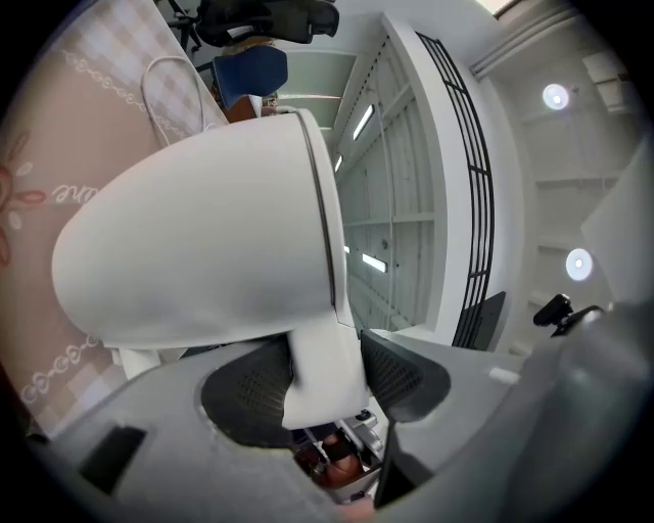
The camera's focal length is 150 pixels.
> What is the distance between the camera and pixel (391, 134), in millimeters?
Approx. 2328 mm.
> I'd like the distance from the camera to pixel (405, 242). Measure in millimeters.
Approx. 2576 mm.
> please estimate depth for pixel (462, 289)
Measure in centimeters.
Approx. 158.7 cm.
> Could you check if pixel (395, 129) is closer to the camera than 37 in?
No.
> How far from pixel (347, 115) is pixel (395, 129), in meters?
Approx. 2.802 m.
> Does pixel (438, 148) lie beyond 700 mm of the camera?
Yes.
